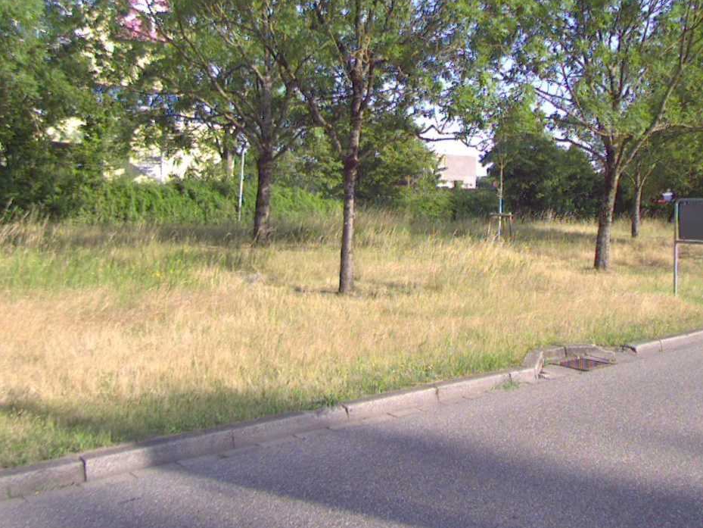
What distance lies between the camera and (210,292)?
1042 cm

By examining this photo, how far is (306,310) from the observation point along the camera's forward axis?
385 inches

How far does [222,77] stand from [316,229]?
5253mm

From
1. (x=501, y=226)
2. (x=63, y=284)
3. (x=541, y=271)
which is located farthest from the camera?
(x=501, y=226)

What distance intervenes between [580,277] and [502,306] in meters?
5.51

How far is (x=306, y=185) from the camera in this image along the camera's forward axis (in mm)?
37822

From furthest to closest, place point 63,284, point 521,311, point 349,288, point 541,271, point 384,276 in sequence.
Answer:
point 541,271
point 384,276
point 349,288
point 63,284
point 521,311

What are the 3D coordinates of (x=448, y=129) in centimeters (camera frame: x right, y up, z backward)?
(173, 232, -1331)

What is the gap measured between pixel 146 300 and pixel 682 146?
2570 centimetres

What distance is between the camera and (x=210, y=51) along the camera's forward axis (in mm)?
17568

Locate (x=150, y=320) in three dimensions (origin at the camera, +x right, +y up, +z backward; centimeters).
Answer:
(-251, -67, -940)

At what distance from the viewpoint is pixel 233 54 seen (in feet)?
68.3

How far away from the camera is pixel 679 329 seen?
9552 mm

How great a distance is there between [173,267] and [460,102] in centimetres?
565

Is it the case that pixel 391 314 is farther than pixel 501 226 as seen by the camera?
No

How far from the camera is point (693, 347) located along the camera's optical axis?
883 cm

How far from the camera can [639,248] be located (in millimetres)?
24320

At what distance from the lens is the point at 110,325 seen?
8758mm

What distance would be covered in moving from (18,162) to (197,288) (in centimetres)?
1987

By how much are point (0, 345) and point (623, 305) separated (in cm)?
819

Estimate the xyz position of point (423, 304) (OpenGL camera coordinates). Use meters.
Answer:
(1.06, -0.58, -11.22)

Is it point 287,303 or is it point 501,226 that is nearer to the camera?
point 287,303

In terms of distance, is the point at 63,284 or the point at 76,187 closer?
the point at 63,284
